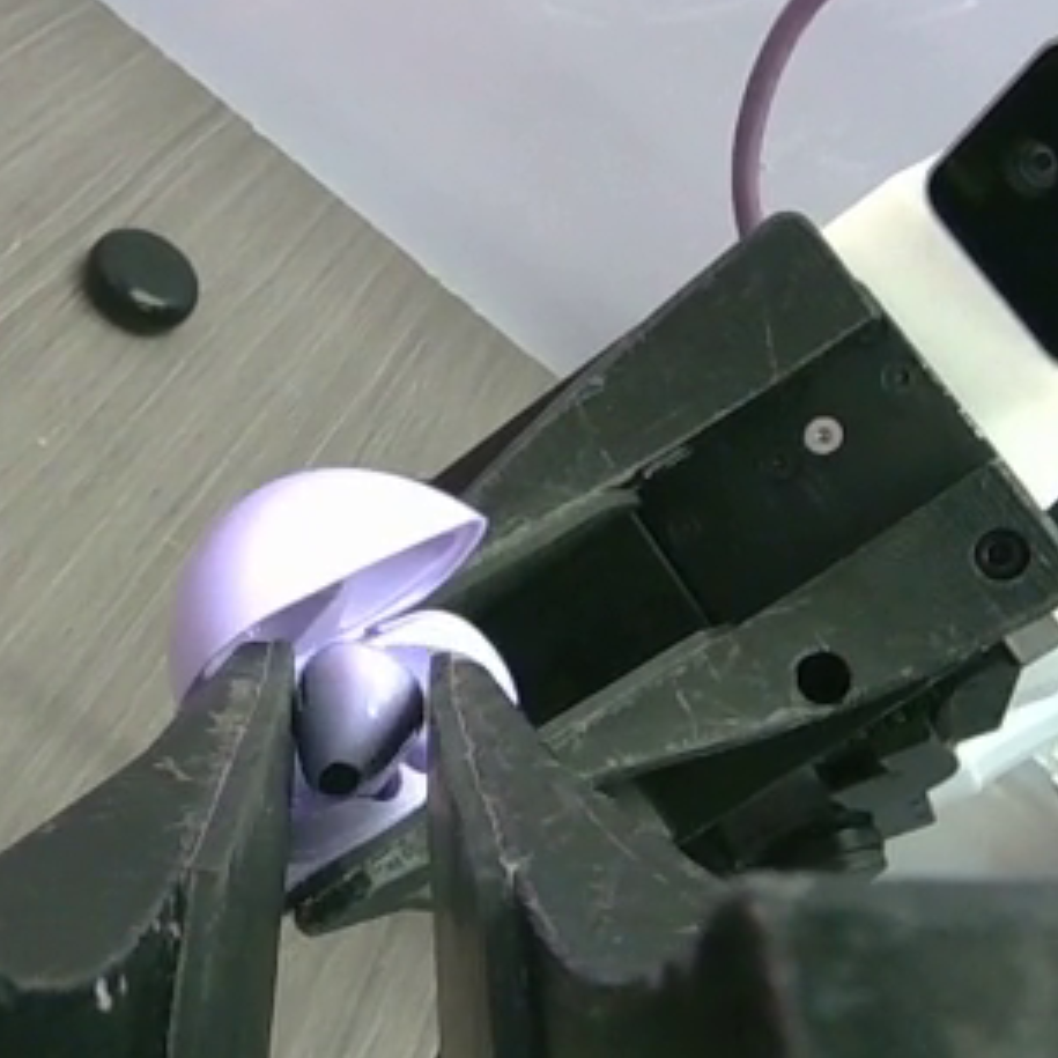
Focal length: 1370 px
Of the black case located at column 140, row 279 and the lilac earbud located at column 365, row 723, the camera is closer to the lilac earbud.
